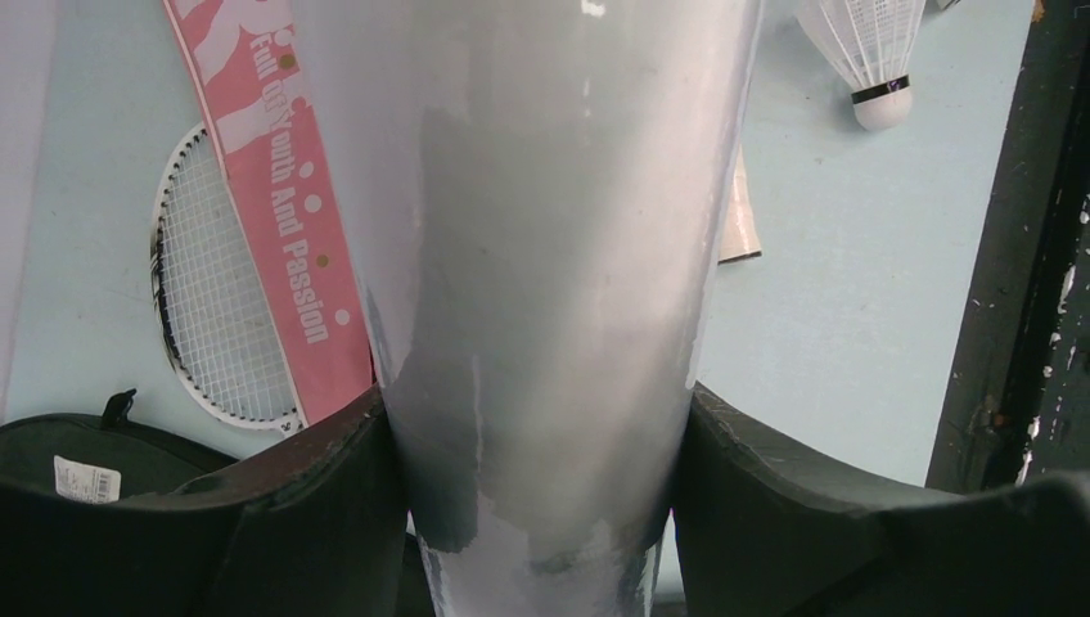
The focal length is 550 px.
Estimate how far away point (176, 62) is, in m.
0.432
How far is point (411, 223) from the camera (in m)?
0.071
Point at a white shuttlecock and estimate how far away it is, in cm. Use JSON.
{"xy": [860, 31], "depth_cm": 27.6}
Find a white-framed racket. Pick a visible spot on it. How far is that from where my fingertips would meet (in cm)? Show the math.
Where the fingertips would meet: at (542, 376), depth ~ 14.9 cm
White-framed racket: at (221, 341), depth ~ 41.7 cm
Forward = object depth - fingertip depth = 41.7 - 14.9 = 26.8 cm
Right of the fingertips ~ -24.7 cm
Down from the fingertips ~ 0.6 cm
Distance = sqrt(forward**2 + right**2 + down**2) = sqrt(26.8**2 + (-24.7)**2 + 0.6**2) = 36.5 cm
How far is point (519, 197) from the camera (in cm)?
6.6
